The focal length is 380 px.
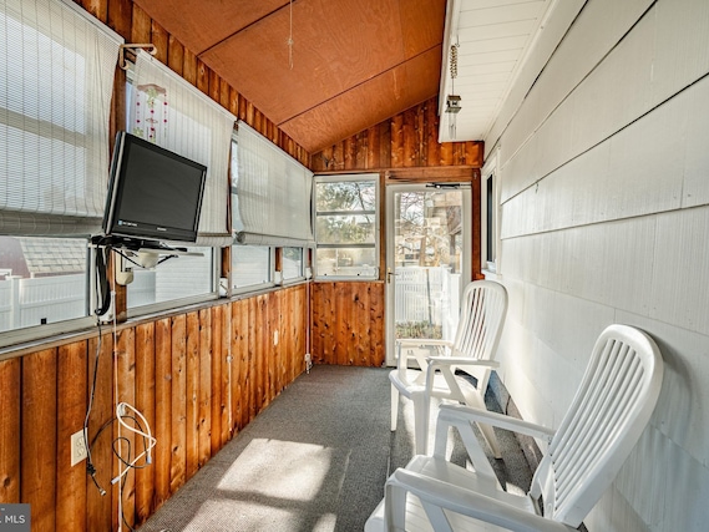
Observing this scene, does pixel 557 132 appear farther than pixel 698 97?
Yes

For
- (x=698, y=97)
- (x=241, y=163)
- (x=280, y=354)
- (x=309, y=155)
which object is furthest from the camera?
(x=309, y=155)

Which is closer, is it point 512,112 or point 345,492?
point 345,492

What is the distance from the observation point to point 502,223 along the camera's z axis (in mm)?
2982

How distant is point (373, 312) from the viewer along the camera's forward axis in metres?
4.31

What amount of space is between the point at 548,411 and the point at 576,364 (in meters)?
0.46

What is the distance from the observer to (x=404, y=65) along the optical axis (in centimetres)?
318

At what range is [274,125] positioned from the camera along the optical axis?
3291 millimetres

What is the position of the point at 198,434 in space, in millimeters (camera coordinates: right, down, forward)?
(-909, 979, 2185)

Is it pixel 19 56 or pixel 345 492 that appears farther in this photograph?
pixel 345 492

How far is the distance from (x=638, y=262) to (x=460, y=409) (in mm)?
758

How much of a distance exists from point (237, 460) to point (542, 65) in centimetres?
280

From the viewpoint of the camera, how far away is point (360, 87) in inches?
129

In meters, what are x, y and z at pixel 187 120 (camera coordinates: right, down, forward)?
(-0.90, -0.79, 2.02)

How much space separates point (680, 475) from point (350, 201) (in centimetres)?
376

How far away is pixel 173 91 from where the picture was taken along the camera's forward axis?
191cm

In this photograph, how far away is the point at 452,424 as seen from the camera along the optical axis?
142cm

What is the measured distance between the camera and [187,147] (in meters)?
2.01

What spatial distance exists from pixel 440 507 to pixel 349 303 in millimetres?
3405

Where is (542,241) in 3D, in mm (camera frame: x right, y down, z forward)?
(948, -126, 1952)

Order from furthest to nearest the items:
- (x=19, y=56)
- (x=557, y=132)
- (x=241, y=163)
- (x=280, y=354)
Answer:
(x=280, y=354) > (x=241, y=163) > (x=557, y=132) > (x=19, y=56)

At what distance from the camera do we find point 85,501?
1.47 meters

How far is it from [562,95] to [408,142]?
2573 mm
